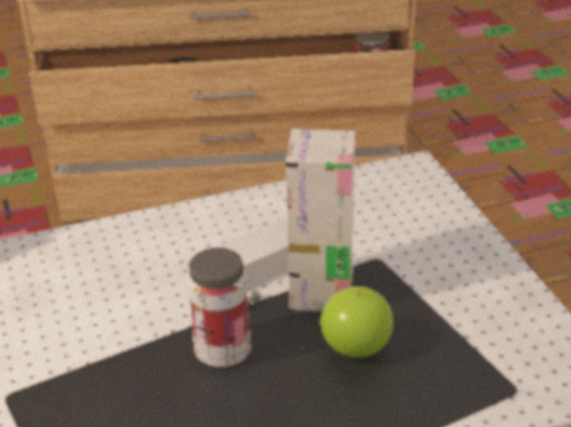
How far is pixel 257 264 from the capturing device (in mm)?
1209

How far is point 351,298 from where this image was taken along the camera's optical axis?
1.086m

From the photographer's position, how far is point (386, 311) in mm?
1088

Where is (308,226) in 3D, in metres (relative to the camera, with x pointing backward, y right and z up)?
(-1.112, 0.025, -0.014)

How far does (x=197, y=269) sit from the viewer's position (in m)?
1.046

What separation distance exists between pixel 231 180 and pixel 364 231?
1234 mm

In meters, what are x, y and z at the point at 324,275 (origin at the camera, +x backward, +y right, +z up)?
(-1.149, 0.044, -0.070)

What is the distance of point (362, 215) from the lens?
4.397 feet

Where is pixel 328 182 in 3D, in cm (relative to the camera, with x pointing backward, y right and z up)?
(-107.7, 4.5, 3.2)

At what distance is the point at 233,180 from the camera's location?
2.517 m

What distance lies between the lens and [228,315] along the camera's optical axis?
1060 millimetres

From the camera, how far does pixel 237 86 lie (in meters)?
2.333

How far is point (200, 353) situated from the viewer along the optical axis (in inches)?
43.33
